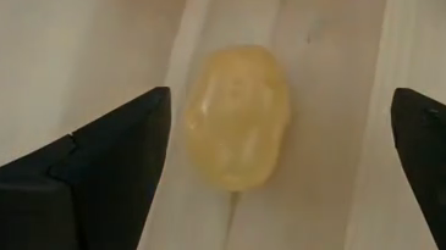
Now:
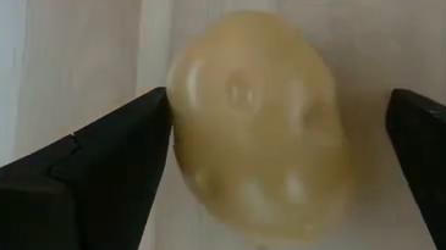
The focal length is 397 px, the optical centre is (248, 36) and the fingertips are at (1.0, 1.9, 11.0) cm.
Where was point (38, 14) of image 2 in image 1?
[100, 25]
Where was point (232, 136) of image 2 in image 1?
[225, 116]
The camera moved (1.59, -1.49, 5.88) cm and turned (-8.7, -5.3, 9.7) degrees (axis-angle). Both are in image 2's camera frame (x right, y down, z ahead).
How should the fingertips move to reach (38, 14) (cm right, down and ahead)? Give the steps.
Same point in image 1: (100, 25)
Lens distortion: small
With the camera's turn undone = (100, 25) rotated by (8.7, 5.3, -9.7) degrees = (134, -13)
Parallax in x = 134 - 38 = 96 px
Pixels from centre = 134 - 248 = -114 px
Depth = (focal length · move right - pixels from centre · move ahead) / parallax = (397 · 1.59 - (-114) · 5.88) / 96 = (631.23 - (-670.32)) / 96 = 1301.55 / 96 = 13.6 cm
Right of the camera = (x - centre x) · depth / focal length = (38 - 248) · 13.6 / 397 = -7.2 cm
Down from the camera = (y - centre y) · depth / focal length = (14 - 36) · 13.6 / 397 = -0.8 cm
Offset = (right, down, depth) - fingertips = (-7.2, -0.8, 13.6) - (1.0, 1.9, 11.0) = (-8.2, -2.7, 2.6) cm
If I closed now, would that point be between the fingertips? no
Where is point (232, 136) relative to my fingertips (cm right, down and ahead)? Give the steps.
Same point in image 1: (225, 116)
Lens distortion: small
With the camera's turn undone = (225, 116) rotated by (8.7, 5.3, -9.7) degrees = (270, 55)
Parallax in y = 55 - 136 = -81 px
Pixels from centre = 55 - 36 = 19 px
Depth = (focal length · move down - pixels from centre · move ahead) / parallax = (397 · (-1.49) - 19 · 5.88) / (-81) = (-591.53 - 111.72) / (-81) = -703.25 / (-81) = 8.7 cm
Right of the camera = (x - centre x) · depth / focal length = (232 - 248) · 8.7 / 397 = -0.4 cm
Down from the camera = (y - centre y) · depth / focal length = (136 - 36) · 8.7 / 397 = 2.2 cm
Offset = (right, down, depth) - fingertips = (-0.4, 2.2, 8.7) - (1.0, 1.9, 11.0) = (-1.4, 0.3, -2.3) cm
If I closed now, would that point be between the fingertips? yes
